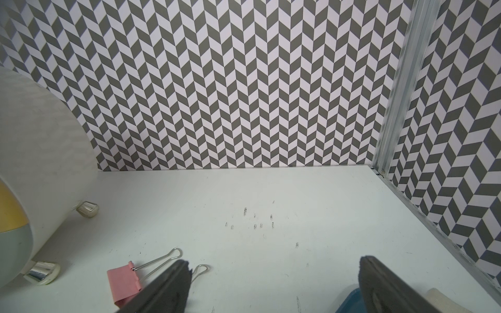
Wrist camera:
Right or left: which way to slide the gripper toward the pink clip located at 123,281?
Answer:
left
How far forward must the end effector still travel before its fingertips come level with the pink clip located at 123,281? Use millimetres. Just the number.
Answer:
66
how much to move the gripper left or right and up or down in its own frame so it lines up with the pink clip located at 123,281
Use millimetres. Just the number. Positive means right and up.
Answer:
(-170, -128)
